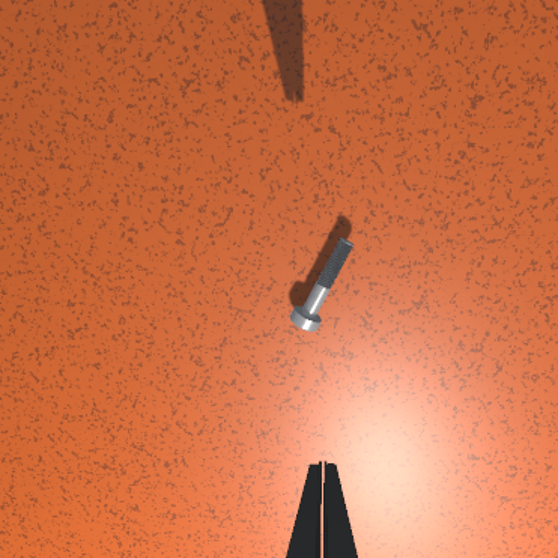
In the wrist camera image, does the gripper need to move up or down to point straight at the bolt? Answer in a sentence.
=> For the fingers to point right at the bolt, the wrist-cam view says move up.
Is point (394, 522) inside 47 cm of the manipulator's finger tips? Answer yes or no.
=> yes
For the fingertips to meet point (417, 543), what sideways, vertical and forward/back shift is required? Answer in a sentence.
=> Measured from the fingertips in the gripper frame, point (417, 543) lies 7.0 cm to the right, 16.7 cm down and 13.1 cm forward.
